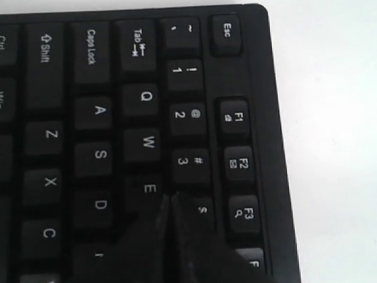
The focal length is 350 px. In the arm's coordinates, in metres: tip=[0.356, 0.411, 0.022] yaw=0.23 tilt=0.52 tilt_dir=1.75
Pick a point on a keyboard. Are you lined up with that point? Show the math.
Keyboard: at (95, 110)
Going straight down, the gripper lands at: (167, 233)
Error right in the picture ≈ -0.030 m
Error up in the picture ≈ 0.048 m
Picture right, in the arm's axes = (cos(yaw), sin(yaw)) = (cos(0.23), sin(0.23)) = (0.974, 0.228)
Picture up, in the arm's axes = (-sin(yaw), cos(yaw)) = (-0.228, 0.974)
Move = error right · picture right + error up · picture up = -0.030 · (0.974, 0.228) + 0.048 · (-0.228, 0.974) = (-0.040, 0.040) m
Target = tip + move = (0.356, 0.411) + (-0.040, 0.040) = (0.316, 0.451) m
Length of the move = √((-0.040)² + 0.040²) = 0.057 m
Lined up (within 0.02 m)? 0.057 ≥ 0.02, so no
